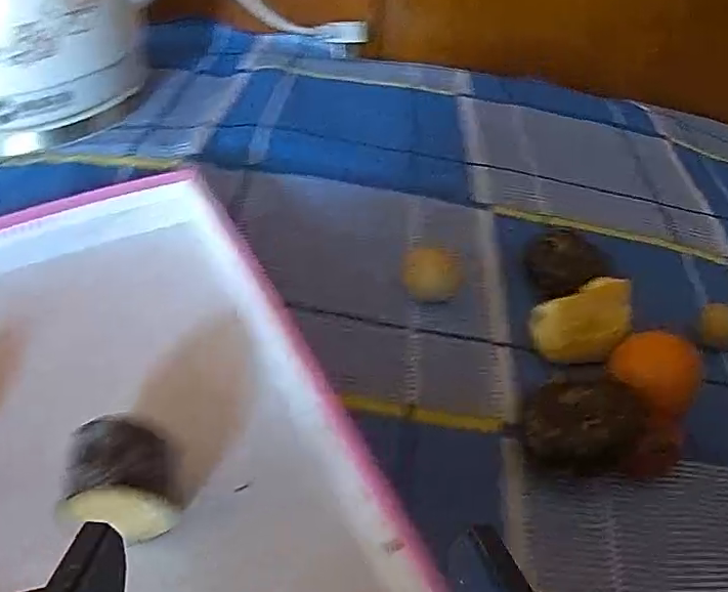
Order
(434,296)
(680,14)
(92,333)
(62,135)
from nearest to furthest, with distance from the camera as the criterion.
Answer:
(92,333), (434,296), (62,135), (680,14)

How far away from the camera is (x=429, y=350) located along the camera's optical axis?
0.889 ft

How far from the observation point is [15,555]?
0.173 metres

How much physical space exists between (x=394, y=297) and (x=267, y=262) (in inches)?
2.47

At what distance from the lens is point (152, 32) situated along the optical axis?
1.708 ft

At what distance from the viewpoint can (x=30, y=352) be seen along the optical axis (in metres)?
0.240

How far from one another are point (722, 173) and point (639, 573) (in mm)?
383

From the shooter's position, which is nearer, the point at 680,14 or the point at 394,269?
the point at 394,269

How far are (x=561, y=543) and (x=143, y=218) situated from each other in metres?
0.238

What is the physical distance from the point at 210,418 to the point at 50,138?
0.261 m

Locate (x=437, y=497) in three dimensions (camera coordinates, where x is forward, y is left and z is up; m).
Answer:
(0.215, -0.027, -0.071)

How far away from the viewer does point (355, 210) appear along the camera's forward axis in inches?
13.38

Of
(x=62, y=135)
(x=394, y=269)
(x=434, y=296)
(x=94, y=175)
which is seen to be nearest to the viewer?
(x=434, y=296)

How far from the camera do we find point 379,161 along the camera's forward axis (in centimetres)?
38.3

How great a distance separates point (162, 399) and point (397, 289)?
0.123m

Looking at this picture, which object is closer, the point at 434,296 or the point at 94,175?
the point at 434,296

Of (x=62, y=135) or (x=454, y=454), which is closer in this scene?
(x=454, y=454)

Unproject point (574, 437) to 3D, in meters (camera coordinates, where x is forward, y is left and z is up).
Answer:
(0.210, -0.076, -0.048)

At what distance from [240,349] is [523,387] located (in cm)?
12.0

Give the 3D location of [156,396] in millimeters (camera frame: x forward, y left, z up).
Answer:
(230, 80, -38)

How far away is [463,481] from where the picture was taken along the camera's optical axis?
222mm

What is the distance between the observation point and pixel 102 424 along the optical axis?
0.178 metres

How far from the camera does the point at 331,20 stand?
527 millimetres
